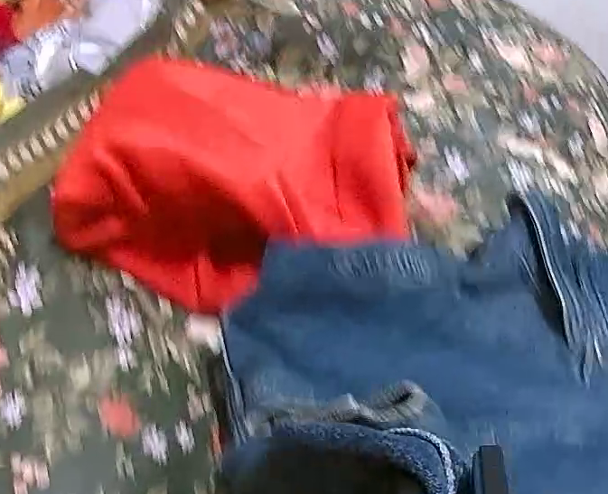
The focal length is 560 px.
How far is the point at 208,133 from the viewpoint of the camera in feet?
1.087

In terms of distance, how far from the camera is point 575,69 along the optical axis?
690 millimetres

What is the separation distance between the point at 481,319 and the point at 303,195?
13.5 centimetres

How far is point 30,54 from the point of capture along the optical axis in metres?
0.507

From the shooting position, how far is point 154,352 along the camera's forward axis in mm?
288

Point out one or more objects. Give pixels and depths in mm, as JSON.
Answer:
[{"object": "dark green floral bedspread", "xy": [3, 430], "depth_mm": 215}, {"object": "denim jacket", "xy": [546, 375], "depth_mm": 312}]

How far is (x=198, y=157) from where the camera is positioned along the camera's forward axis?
0.299 metres

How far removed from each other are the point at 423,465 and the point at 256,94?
35.5 cm

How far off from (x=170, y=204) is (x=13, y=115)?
157 mm

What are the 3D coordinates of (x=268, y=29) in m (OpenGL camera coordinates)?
(-0.045, 0.218, -0.533)

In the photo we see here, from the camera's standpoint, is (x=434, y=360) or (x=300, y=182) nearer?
(x=434, y=360)

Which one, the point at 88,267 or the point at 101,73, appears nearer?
the point at 88,267

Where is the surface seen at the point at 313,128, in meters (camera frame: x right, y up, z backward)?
(0.005, 0.086, -0.401)

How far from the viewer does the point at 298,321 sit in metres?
0.292

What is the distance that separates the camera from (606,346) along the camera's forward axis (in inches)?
13.67

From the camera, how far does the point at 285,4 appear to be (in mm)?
532

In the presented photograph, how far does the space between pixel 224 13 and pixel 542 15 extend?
121.6 cm

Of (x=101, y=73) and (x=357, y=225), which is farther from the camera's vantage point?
(x=101, y=73)
